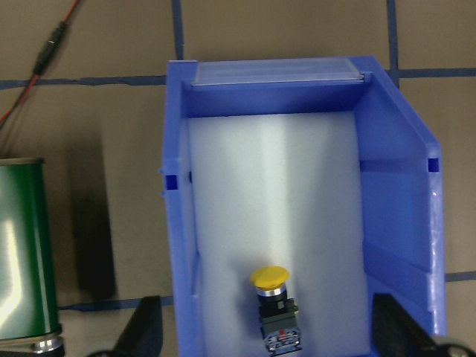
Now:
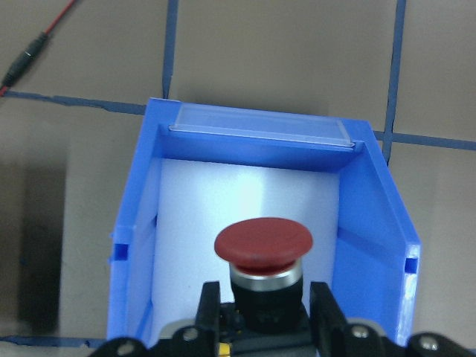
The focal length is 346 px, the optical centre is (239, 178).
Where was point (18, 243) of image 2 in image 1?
[69, 218]
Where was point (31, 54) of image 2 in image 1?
[55, 42]
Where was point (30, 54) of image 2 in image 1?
[53, 42]
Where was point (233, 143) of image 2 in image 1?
[252, 91]
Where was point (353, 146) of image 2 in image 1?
[363, 77]
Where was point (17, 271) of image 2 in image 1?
[71, 243]
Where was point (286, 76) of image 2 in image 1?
[290, 30]
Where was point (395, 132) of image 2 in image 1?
[400, 68]
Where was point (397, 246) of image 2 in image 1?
[417, 151]
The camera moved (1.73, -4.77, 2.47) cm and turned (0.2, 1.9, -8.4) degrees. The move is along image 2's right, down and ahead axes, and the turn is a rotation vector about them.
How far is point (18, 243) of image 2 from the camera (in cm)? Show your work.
In image 1: (69, 218)
Lens distortion: small
Corrected for the turn = (69, 218) rotated by (-0.2, -1.9, 8.4) degrees = (50, 193)
Shift in y = 193 - 243 = -50 px
Pixels from centre = 193 - 178 = 15 px
Depth = (focal length * move down - pixels from centre * move ahead) / shift = (346 * (-4.77) - 15 * 2.47) / (-50) = (-1650.42 - 37.05) / (-50) = -1687.47 / (-50) = 33.7 cm
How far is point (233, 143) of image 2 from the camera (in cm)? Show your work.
In image 1: (252, 91)
Lens distortion: small
Corrected for the turn = (252, 91) rotated by (-0.2, -1.9, 8.4) degrees = (253, 94)
Shift in y = 94 - 143 = -49 px
Pixels from centre = 94 - 178 = -84 px
Depth = (focal length * move down - pixels from centre * move ahead) / shift = (346 * (-4.77) - (-84) * 2.47) / (-49) = (-1650.42 - (-207.48)) / (-49) = -1442.94 / (-49) = 29.4 cm
